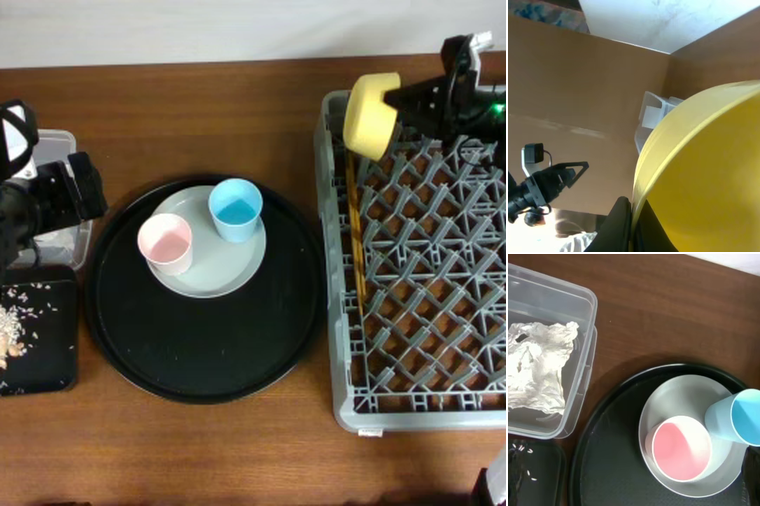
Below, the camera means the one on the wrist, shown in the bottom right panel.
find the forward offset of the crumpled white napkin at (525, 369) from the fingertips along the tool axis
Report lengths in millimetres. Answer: 198 millimetres.
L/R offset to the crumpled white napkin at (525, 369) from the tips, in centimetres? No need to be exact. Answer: 14 centimetres to the left.
